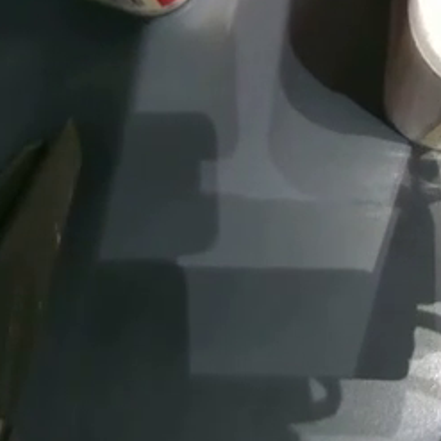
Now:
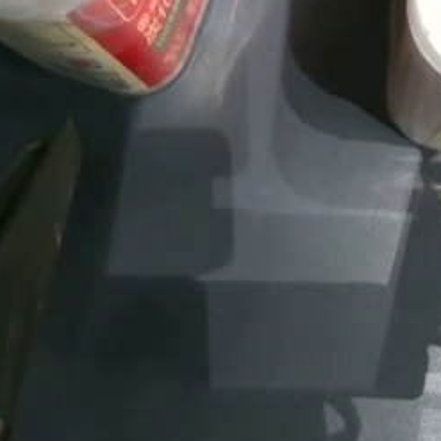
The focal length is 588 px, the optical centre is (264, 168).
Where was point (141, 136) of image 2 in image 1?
[151, 57]
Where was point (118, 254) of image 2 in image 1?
[124, 170]
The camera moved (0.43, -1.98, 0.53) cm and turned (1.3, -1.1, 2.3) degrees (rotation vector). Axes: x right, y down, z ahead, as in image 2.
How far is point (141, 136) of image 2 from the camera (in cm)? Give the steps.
In image 1: (151, 57)
Lens distortion: small
Without the rotation = (151, 57) rotated by (-1.3, 1.1, -2.3) degrees = (159, 75)
Shift in y = 75 − 136 = -61 px
Pixels from centre = 75 − 168 = -93 px
Depth = (focal length × move down − pixels from centre × move ahead) ÷ shift = (588 × (-1.98) − (-93) × 0.53) ÷ (-61) = (-1164.24 − (-49.29)) ÷ (-61) = -1114.95 ÷ (-61) = 18.3 cm
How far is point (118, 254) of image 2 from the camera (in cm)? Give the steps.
In image 1: (124, 170)
Lens distortion: small
Without the rotation = (124, 170) rotated by (-1.3, 1.1, -2.3) degrees = (136, 189)
Shift in y = 189 − 254 = -65 px
Pixels from centre = 189 − 168 = 21 px
Depth = (focal length × move down − pixels from centre × move ahead) ÷ shift = (588 × (-1.98) − 21 × 0.53) ÷ (-65) = (-1164.24 − 11.13) ÷ (-65) = -1175.37 ÷ (-65) = 18.1 cm
